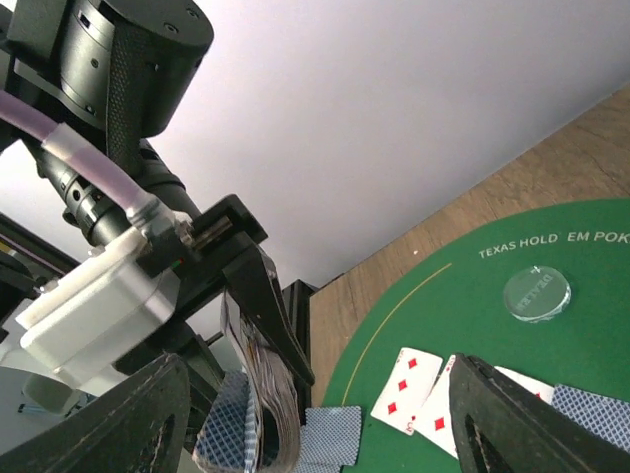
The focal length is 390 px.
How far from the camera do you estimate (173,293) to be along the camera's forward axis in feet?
0.458

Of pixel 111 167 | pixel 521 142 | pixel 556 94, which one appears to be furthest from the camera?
pixel 521 142

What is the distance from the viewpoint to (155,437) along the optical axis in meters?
0.081

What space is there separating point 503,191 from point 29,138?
0.506 meters

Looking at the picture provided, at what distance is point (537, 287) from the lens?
383mm

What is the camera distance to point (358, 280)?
24.10 inches

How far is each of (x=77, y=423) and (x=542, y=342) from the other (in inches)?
15.29

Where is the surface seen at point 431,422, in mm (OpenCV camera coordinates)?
(112, 179, 372)

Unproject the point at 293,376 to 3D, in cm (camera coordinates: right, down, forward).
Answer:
(-1.1, 7.2, 20.1)

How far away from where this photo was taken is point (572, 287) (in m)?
0.367

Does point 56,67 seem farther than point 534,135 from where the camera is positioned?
No

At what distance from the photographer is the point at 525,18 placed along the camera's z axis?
0.496 m

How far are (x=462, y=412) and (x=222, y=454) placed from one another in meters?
0.103

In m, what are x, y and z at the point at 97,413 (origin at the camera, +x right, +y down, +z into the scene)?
(-0.036, 0.030, 0.065)

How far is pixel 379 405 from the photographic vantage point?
1.410ft

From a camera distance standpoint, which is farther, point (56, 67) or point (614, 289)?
point (614, 289)

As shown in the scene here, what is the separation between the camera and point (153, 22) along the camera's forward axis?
6.30 inches

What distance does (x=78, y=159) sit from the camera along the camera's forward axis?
0.120 metres

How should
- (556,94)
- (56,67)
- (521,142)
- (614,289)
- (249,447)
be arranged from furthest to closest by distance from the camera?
(521,142) → (556,94) → (614,289) → (56,67) → (249,447)

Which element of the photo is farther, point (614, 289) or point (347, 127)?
point (347, 127)

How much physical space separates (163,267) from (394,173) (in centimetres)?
53.4

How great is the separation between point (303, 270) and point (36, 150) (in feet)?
1.825

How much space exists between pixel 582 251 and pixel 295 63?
1.340 ft
